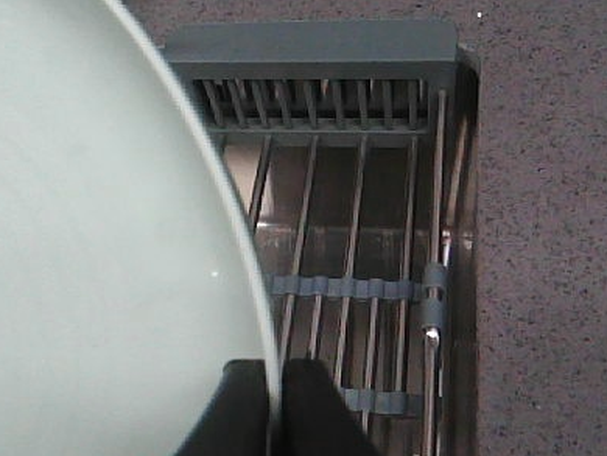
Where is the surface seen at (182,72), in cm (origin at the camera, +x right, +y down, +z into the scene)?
(-7.9, -10.2, 50.4)

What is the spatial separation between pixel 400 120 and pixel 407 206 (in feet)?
0.206

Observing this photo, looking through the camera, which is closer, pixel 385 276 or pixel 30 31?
pixel 30 31

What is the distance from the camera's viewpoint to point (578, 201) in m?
0.404

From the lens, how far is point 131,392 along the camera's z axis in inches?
6.55

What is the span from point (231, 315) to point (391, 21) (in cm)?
37.7

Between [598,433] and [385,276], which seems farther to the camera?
[385,276]

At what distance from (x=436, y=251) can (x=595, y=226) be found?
0.080 metres

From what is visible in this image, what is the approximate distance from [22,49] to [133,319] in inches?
2.50

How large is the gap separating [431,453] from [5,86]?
0.259 meters

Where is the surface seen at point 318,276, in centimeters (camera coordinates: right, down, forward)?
(0.9, 3.1, 48.5)

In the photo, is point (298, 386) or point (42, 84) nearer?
point (298, 386)

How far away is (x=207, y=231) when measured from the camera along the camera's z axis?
160 millimetres

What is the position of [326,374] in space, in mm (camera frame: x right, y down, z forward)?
(3, 21, 111)

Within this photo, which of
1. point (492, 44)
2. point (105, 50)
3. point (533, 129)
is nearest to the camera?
point (105, 50)

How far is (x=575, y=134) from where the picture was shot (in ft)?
1.406

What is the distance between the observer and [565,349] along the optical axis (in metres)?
0.361

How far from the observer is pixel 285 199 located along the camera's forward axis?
0.532 metres

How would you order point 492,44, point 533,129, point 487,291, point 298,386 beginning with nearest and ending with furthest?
point 298,386 → point 487,291 → point 533,129 → point 492,44

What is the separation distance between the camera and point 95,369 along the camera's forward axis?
168mm

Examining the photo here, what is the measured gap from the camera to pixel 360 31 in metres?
0.493

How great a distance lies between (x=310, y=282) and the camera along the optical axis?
0.483 m

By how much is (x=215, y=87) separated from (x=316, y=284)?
0.152 m
